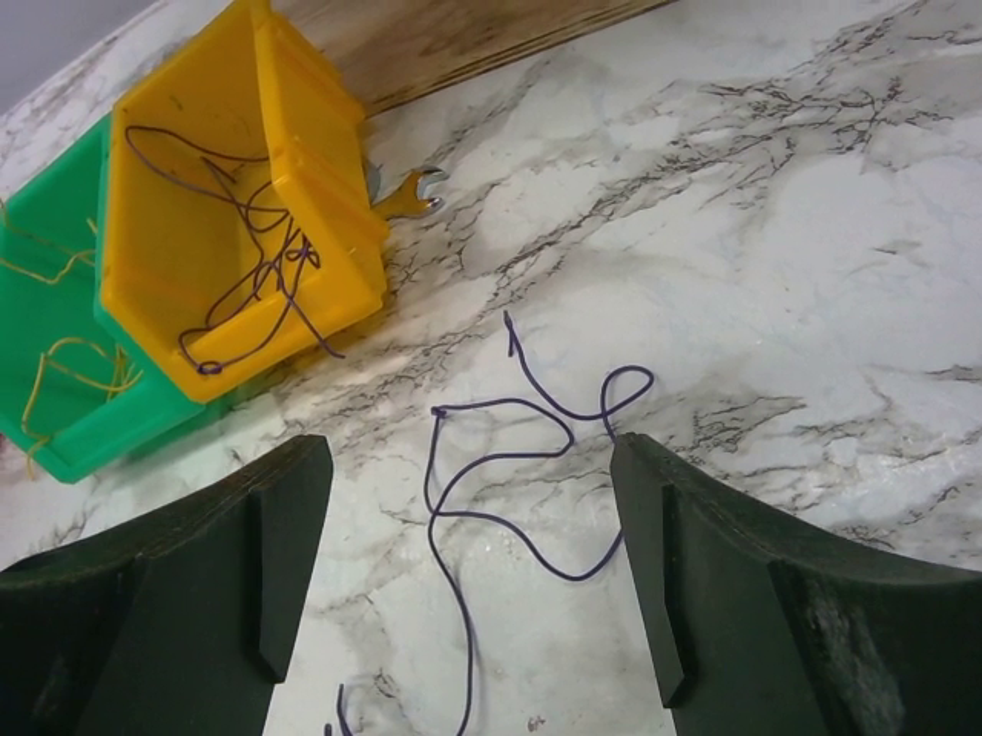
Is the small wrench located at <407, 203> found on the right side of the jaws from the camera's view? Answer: No
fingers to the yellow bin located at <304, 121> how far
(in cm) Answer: The gap between the jaw tips and the yellow bin located at <304, 121> is about 20.9 cm.
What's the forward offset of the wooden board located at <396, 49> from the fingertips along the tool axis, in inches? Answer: The fingertips would draw even with the wooden board located at <396, 49> after a forward move of 12.0 in.
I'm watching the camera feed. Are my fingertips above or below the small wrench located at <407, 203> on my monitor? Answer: The fingertips appear below the small wrench located at <407, 203> in the picture.
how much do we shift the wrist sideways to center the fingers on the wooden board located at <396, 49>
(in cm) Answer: Taken left-right from the claw, the wooden board located at <396, 49> is located 5.2 cm to the left.
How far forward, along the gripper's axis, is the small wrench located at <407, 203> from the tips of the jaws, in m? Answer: The small wrench located at <407, 203> lies ahead of the gripper tips, along the gripper axis, by 0.206 m.
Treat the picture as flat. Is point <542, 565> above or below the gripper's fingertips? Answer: Point <542, 565> appears below the gripper's fingertips in the picture.
